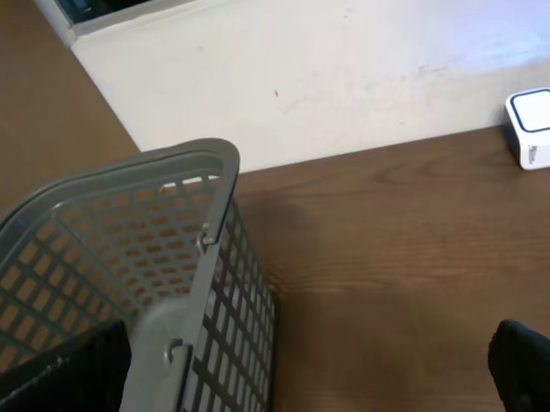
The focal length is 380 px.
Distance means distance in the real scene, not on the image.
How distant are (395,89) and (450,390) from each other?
20.42 inches

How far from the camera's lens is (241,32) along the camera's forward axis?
67.0 centimetres

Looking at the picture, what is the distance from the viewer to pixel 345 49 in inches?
26.25

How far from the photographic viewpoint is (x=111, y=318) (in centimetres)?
56.6

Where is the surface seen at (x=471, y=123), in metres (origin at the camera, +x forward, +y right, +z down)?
(0.724, 0.392, -0.166)

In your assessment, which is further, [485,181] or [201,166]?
[485,181]

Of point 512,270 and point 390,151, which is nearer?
point 512,270

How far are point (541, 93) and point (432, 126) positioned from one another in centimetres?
19.4

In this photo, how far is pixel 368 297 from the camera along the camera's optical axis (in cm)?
54.1

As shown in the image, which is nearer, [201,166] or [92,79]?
[201,166]

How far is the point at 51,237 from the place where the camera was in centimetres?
49.5

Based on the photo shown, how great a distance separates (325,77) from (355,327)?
450 mm

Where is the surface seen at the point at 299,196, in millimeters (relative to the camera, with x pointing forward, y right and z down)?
(754, 50, -19)

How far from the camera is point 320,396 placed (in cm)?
46.5

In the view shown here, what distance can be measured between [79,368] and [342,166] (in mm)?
730

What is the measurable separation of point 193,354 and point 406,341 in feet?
1.081

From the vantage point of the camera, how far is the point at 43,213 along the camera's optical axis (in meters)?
0.483

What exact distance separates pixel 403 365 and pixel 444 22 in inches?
21.47

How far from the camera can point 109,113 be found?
78.7 centimetres

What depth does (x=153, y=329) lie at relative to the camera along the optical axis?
618mm

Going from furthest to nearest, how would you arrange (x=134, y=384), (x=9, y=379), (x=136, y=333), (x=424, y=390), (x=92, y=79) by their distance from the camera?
(x=92, y=79), (x=136, y=333), (x=134, y=384), (x=424, y=390), (x=9, y=379)

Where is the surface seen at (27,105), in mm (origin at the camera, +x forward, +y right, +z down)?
(623, -387, -158)

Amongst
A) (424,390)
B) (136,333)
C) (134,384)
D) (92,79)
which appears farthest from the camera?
(92,79)
